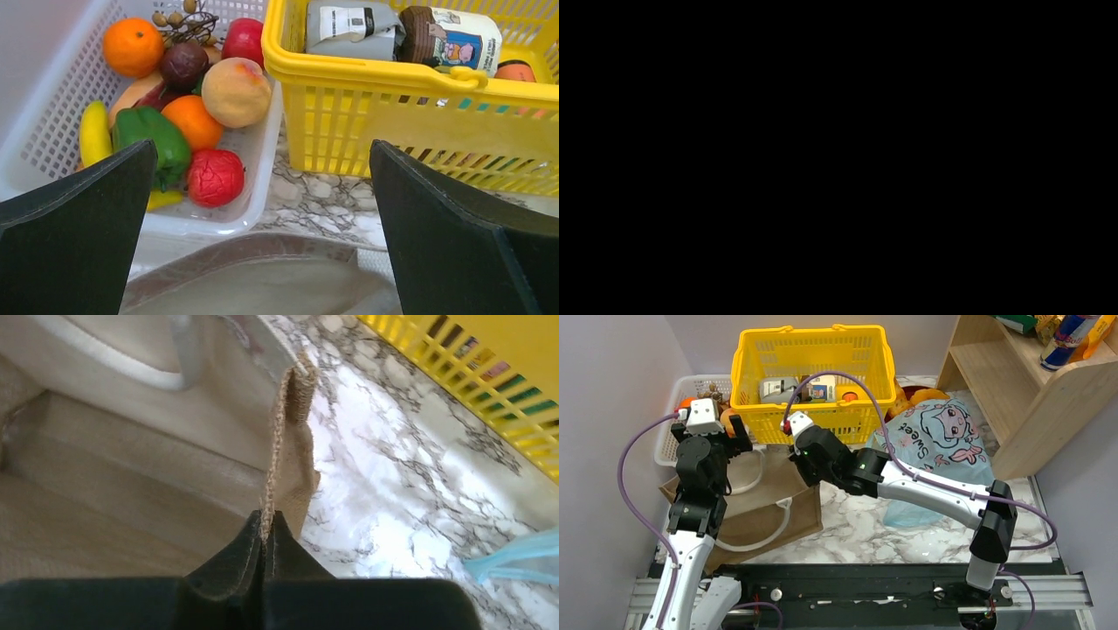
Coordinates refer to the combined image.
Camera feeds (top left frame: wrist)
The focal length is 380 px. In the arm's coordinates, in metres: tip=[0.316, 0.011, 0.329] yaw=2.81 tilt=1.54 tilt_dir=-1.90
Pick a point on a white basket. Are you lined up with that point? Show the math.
White basket: pixel (50, 98)
Spot straight below the gripper: (258, 302)
Gap right in the image ~ -0.235 m
Gap up in the image ~ 0.185 m
Image right, in the arm's axes = (cos(yaw), sin(yaw)) = (cos(2.81), sin(2.81)) = (-0.946, 0.326)
Image up, in the arm's axes = (-sin(yaw), cos(yaw)) = (-0.326, -0.946)
Move = gap right * image right + gap up * image up = -0.235 * (-0.946, 0.326) + 0.185 * (-0.326, -0.946) = (0.162, -0.252) m
New position = tip + move = (0.316, 0.011) + (0.162, -0.252) = (0.478, -0.241) m
Distance to move = sqrt(0.162**2 + (-0.252)**2) = 0.300 m
Lined up (within 0.02 m)? 0.300 >= 0.02, so no
